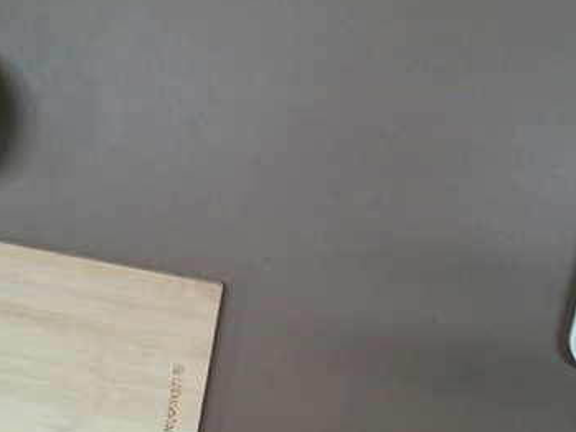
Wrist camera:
the depth at the point at (565,422) (cm)? Answer: 60.4
If I'm looking through this camera, how far away is the point at (451,419) (cm)? Answer: 60.6
Tell me the distance from the viewpoint to the point at (456,348). Give it in cm. Answer: 60.1
